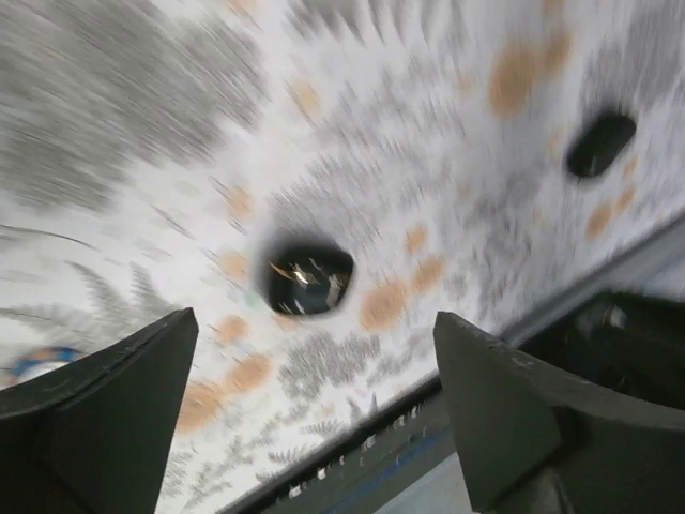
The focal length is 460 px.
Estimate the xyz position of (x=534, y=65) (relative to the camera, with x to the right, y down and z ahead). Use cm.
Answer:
(12.7, -12.6, 31.0)

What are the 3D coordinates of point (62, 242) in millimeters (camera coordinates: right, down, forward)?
(-123, -6, 194)

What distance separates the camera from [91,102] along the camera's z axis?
0.583 ft

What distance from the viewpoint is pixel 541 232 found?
1.339 ft

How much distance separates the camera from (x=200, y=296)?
24.5cm

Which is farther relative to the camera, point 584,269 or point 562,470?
point 584,269

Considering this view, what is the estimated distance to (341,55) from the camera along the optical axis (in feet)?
0.754

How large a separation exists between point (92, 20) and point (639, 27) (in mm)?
377

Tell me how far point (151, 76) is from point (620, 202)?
0.449 m

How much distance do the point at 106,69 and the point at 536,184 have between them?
0.316 m

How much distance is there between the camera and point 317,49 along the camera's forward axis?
221 millimetres

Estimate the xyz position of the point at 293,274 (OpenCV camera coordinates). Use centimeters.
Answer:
(-2.6, 1.0, 24.7)

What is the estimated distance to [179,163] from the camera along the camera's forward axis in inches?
8.17

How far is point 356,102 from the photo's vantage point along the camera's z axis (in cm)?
24.7

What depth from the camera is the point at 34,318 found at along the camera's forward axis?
201 mm

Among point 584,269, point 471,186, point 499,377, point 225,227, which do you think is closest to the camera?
point 499,377

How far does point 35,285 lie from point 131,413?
5.19 inches

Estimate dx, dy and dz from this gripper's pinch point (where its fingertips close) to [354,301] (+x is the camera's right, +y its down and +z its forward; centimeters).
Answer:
(1.8, 1.0, 16.6)

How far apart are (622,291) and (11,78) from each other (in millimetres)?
319

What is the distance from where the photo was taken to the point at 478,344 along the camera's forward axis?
0.376 ft

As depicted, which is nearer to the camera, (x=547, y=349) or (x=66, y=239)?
(x=66, y=239)

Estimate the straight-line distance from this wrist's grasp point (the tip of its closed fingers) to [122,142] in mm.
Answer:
116

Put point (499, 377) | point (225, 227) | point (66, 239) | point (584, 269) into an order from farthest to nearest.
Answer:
point (584, 269) → point (225, 227) → point (66, 239) → point (499, 377)

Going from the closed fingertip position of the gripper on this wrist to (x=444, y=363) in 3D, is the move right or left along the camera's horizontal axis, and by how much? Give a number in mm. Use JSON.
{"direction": "right", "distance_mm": 41}

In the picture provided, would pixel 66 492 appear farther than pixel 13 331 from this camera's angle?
No

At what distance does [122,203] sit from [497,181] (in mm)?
256

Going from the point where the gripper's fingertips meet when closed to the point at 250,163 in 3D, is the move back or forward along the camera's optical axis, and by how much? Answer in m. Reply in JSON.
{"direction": "forward", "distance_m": 0.079}
